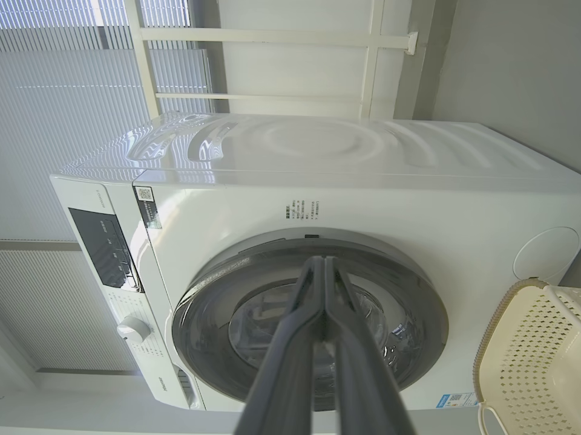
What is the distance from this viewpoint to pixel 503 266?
446mm

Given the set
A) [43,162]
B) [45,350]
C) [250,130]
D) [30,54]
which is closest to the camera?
[250,130]

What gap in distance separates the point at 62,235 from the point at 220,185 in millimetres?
1378

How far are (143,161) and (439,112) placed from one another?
0.936m

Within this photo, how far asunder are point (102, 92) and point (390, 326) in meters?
1.212

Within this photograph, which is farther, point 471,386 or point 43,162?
point 43,162

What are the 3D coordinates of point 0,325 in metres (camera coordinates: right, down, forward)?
(-1.605, 0.600, 1.698)

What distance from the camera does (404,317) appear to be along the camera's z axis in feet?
1.534

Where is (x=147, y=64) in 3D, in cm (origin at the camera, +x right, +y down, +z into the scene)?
(-45.2, -48.7, 96.3)

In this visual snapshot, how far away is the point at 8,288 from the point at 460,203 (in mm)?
2061

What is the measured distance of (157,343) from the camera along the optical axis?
58.5 cm

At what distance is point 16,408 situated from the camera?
1.665 m

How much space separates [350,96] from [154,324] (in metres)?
0.973

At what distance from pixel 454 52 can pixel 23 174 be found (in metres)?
1.693

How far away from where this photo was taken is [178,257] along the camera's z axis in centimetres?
47.1

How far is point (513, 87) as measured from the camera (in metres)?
0.632

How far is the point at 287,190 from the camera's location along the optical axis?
1.323 ft

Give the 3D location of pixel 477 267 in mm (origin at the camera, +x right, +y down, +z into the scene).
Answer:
(301, 81, 451)

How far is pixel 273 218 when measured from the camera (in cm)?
42.7

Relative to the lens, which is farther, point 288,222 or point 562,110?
point 562,110

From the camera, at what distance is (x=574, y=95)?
0.471 metres

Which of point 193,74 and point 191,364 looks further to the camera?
point 193,74

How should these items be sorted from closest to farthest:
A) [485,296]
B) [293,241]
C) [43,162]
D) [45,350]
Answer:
1. [293,241]
2. [485,296]
3. [43,162]
4. [45,350]
